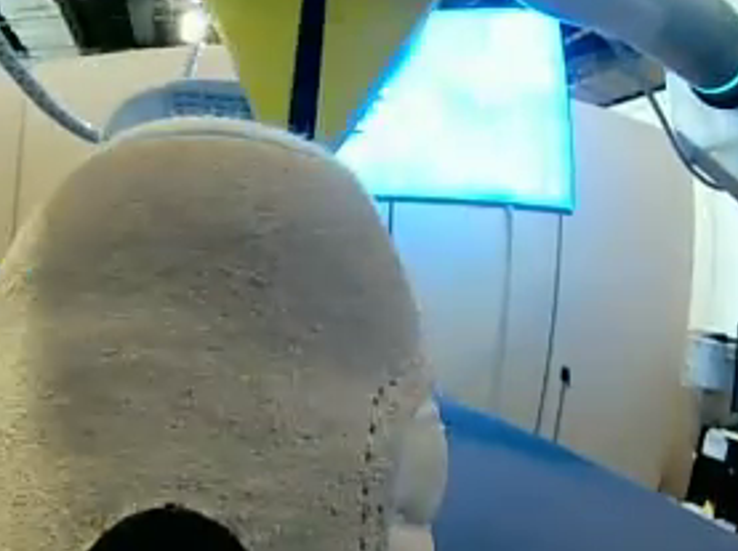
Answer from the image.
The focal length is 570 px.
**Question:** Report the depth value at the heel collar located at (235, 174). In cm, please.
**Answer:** 6 centimeters

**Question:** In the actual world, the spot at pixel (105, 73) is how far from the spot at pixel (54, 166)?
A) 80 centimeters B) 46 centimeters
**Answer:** B

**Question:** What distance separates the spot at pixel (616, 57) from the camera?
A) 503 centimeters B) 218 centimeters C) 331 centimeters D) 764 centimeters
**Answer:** C

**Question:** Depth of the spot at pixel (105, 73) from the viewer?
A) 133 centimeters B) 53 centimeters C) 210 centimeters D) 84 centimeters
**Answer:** C

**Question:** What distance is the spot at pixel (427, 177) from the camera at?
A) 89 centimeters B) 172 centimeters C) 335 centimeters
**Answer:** B

